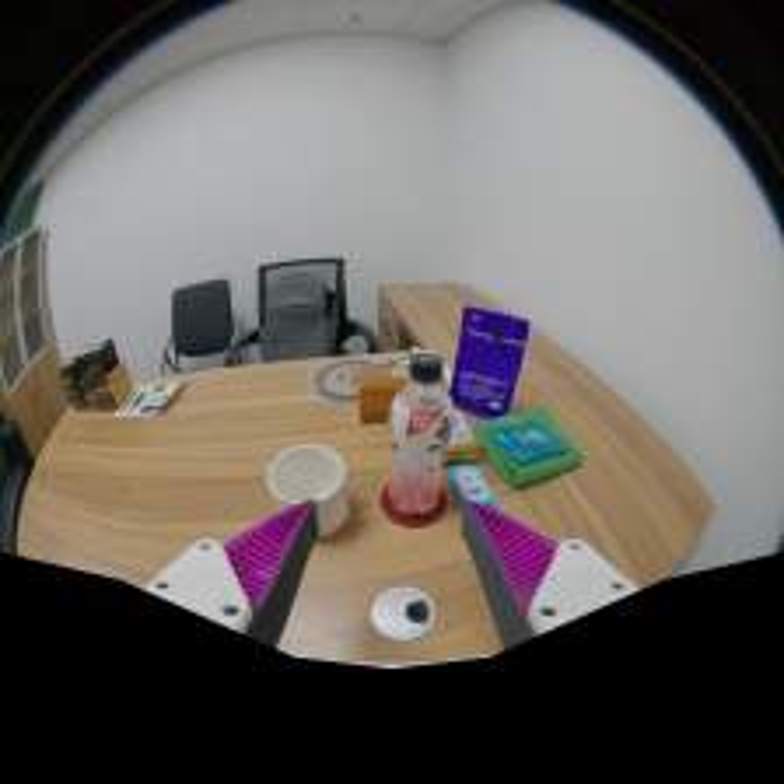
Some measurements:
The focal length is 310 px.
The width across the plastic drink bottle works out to 5.6 cm.
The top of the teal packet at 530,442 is 3.5 cm above the tabletop.
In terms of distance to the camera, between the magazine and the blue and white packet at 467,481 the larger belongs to the magazine.
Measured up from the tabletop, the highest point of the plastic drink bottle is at 21.4 cm.
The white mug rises 9.0 cm from the tabletop.
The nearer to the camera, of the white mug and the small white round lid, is the small white round lid.
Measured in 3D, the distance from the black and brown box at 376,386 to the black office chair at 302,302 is 89.1 cm.
